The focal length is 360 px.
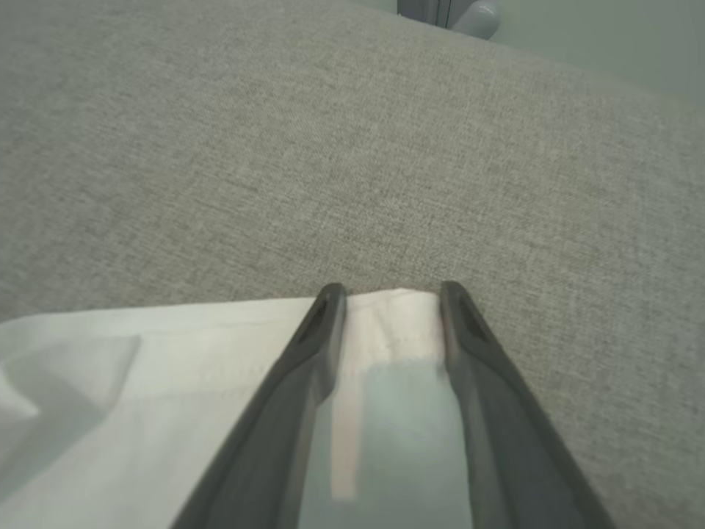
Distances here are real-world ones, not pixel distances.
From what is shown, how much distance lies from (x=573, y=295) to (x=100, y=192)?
138mm

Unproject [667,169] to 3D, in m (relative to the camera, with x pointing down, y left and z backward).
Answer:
(-0.032, -0.105, -0.110)

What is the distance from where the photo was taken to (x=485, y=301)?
94 mm

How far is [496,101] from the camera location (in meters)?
0.123

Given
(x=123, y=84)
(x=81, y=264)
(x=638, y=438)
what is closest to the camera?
(x=638, y=438)

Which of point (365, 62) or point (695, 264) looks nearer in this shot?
point (695, 264)

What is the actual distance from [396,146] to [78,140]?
0.101 m

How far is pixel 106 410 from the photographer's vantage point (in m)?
0.091

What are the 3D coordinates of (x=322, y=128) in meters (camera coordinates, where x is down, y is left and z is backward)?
(-0.044, 0.010, -0.118)

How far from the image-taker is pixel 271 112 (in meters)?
0.122

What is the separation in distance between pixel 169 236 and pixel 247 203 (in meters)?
0.023

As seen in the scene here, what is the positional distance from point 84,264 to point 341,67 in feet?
0.337

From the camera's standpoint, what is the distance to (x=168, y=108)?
123 millimetres

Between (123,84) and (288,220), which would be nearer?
(288,220)

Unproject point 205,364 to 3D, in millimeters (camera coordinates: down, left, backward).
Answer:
(25, 37, -93)

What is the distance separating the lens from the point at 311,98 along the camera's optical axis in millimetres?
124

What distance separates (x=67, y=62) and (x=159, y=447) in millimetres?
139

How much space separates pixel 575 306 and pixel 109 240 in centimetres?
12.9

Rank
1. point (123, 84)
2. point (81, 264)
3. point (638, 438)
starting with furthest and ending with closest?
point (123, 84) > point (81, 264) > point (638, 438)

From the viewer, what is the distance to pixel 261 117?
12.1cm

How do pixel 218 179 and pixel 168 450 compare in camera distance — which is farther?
pixel 218 179

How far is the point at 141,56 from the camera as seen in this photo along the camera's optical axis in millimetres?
134

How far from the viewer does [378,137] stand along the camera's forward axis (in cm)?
11.7
